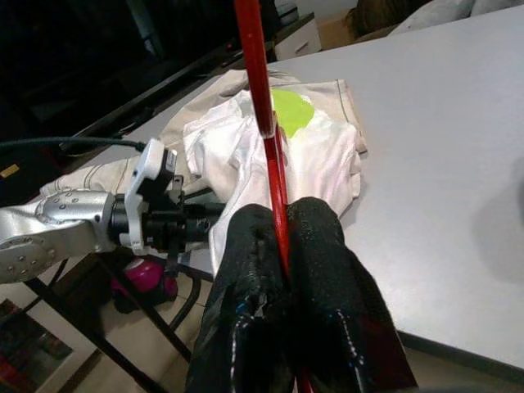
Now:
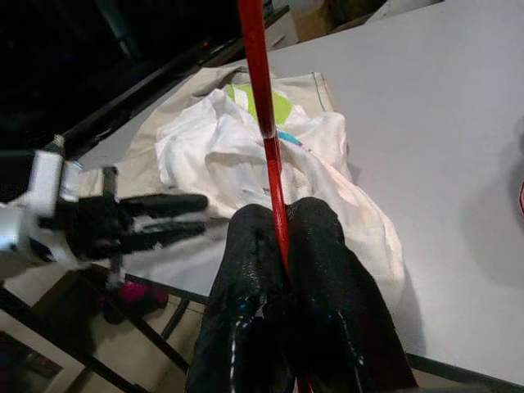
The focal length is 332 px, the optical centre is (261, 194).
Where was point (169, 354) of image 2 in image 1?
[177, 346]
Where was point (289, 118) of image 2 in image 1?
[311, 122]
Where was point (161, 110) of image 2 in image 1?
[188, 108]
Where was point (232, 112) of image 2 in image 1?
hidden
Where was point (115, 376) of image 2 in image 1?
[124, 361]
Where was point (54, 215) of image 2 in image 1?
moved
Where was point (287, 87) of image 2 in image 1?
[311, 92]
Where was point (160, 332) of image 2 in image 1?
[168, 323]
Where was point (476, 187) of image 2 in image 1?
[487, 194]
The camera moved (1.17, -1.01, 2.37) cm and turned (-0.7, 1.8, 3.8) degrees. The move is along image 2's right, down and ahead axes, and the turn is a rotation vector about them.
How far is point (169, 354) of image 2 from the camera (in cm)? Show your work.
In image 1: (177, 346)
Lens distortion: small
Corrected for the turn = (177, 346) rotated by (0.7, -1.8, -3.8) degrees = (177, 348)
Shift in x = 177 − 169 = 8 px, too small to triangulate
Depth ≈ 100.8 cm
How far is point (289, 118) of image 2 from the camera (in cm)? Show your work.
In image 1: (311, 122)
Lens distortion: small
Corrected for the turn = (311, 122) rotated by (0.7, -1.8, -3.8) degrees = (296, 115)
Shift in x = 296 − 289 = 7 px, too small to triangulate
Depth ≈ 41.1 cm
